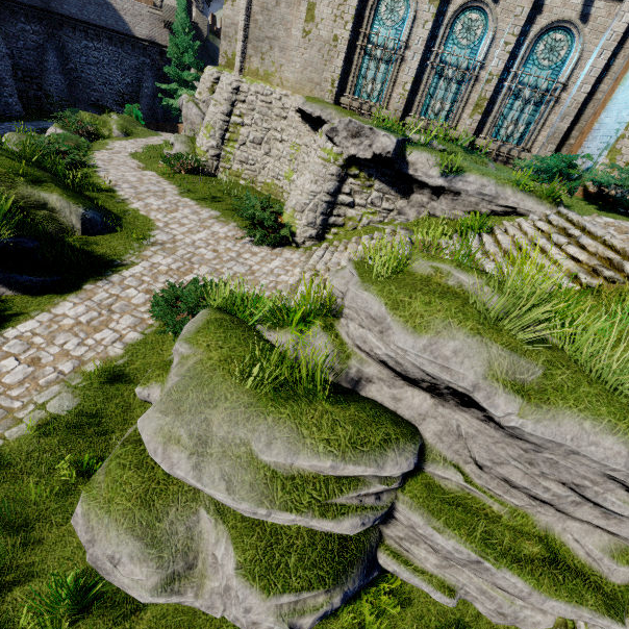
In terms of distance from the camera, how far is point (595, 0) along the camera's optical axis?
10839mm

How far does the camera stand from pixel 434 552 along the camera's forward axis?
161 inches

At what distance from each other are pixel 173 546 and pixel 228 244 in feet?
29.2

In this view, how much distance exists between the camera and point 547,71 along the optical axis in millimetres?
12061

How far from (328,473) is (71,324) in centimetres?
643

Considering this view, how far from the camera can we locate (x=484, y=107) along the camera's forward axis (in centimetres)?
1275

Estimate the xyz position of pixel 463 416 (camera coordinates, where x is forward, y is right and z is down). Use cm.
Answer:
(401, 179, 121)

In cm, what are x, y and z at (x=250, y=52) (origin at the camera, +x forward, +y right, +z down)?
(1507, -293, -1198)

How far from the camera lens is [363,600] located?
4.61 m

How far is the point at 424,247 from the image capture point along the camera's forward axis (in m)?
5.51

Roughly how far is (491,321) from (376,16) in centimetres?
1493

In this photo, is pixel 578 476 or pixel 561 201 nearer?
pixel 578 476

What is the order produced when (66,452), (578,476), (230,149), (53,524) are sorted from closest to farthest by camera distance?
(578,476) < (53,524) < (66,452) < (230,149)

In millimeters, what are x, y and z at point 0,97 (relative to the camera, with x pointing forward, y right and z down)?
(27325, -25968, -17982)

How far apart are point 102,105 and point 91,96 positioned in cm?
121

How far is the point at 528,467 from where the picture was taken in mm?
3720

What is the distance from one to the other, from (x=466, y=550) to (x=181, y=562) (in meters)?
3.09

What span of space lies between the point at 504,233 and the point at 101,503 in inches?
421

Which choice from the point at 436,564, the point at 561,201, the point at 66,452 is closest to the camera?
the point at 436,564

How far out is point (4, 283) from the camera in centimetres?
712

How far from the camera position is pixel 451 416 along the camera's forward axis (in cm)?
413

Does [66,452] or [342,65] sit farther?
[342,65]

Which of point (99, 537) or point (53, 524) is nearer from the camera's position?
point (99, 537)
